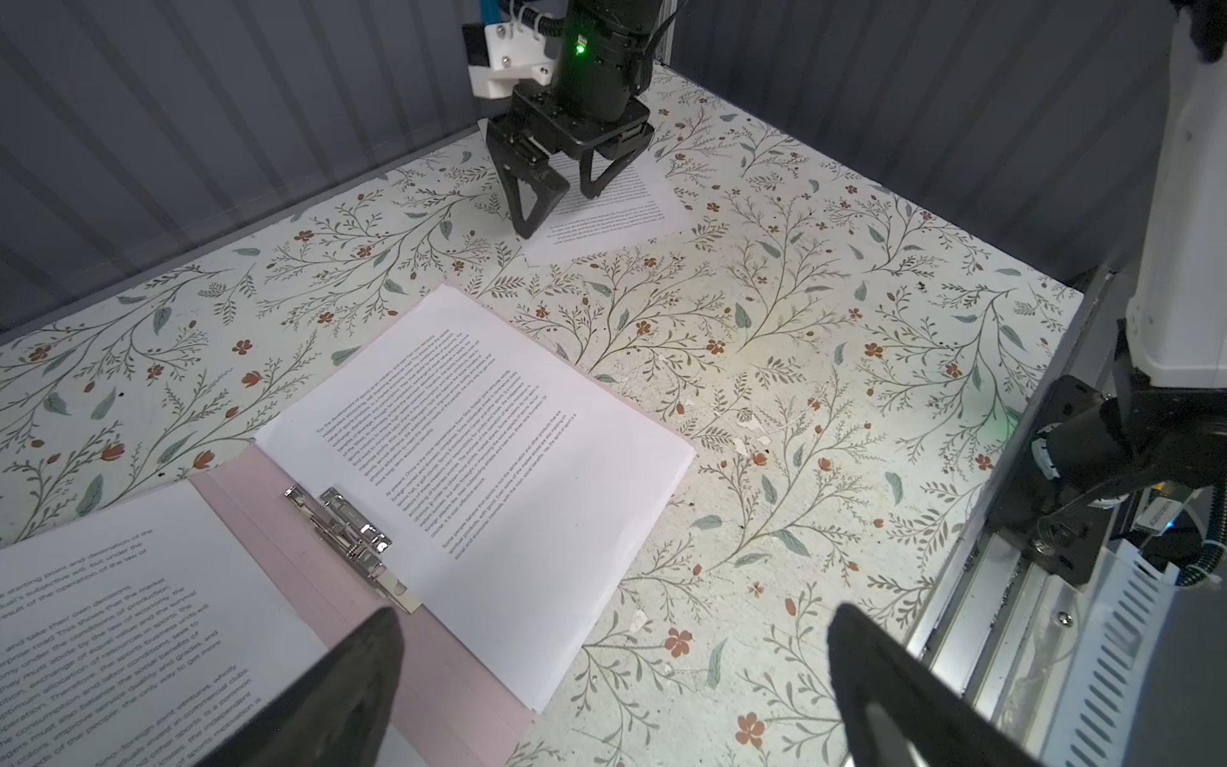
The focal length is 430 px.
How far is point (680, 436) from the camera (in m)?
0.38
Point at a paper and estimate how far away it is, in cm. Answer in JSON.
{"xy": [513, 475], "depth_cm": 35.5}
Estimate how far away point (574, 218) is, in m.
0.52
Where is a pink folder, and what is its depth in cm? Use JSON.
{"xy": [457, 714], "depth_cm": 27.5}
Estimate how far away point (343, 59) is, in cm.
49.3
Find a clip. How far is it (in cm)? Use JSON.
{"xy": [347, 531], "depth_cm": 32.2}
